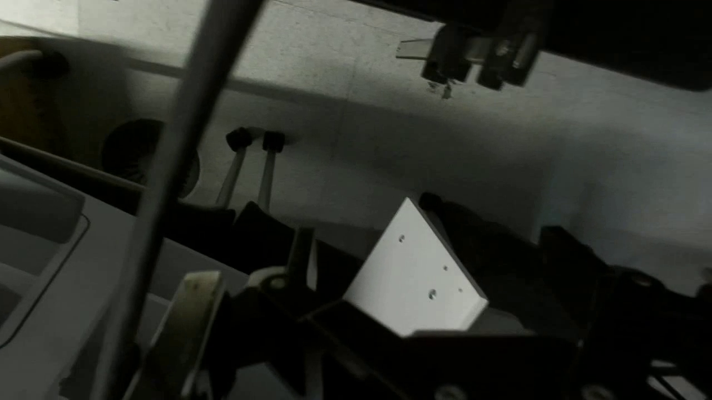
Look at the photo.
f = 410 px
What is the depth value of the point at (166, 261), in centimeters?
53.7
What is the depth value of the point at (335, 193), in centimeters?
114.0
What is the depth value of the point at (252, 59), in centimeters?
97.4
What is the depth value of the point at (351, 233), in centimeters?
119.9
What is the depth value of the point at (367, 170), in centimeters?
112.4
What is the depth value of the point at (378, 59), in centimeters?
101.6
